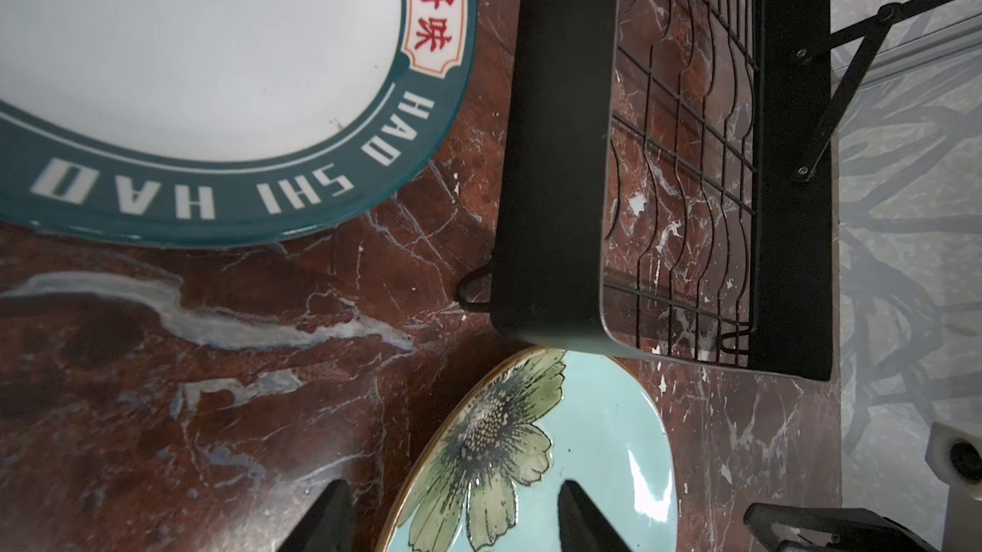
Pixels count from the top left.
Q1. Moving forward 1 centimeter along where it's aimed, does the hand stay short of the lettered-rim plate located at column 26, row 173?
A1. yes

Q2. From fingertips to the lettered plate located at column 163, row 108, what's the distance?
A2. The gap from the gripper tips to the lettered plate located at column 163, row 108 is around 5.2 inches.

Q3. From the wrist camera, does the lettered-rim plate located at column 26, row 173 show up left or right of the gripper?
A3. In this image, the lettered-rim plate located at column 26, row 173 sits on the gripper's left.

